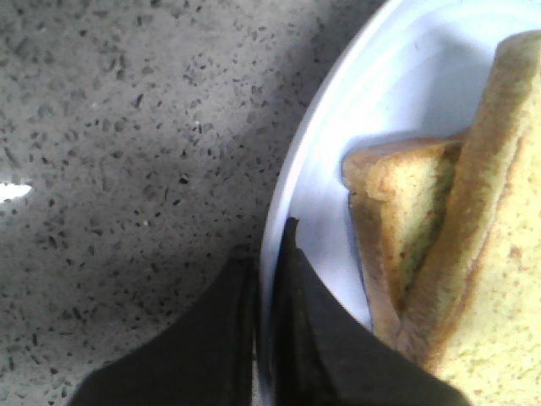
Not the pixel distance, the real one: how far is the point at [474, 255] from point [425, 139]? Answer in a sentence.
It's about 4.4 cm.
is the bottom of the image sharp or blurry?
pretty blurry
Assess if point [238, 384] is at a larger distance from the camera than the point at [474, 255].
No
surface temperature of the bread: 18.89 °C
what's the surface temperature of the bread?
the bread's surface temperature is 18.89 °c.
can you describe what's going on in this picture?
a pale bluish-white plate with pieces of toasted-looking bread on it sits on a dark grey speckled surface. dark, blurry gripper fingers reach in from the bottom and are right at the plate's rim.
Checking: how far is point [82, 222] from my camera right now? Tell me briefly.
Looks like 11.8 cm.
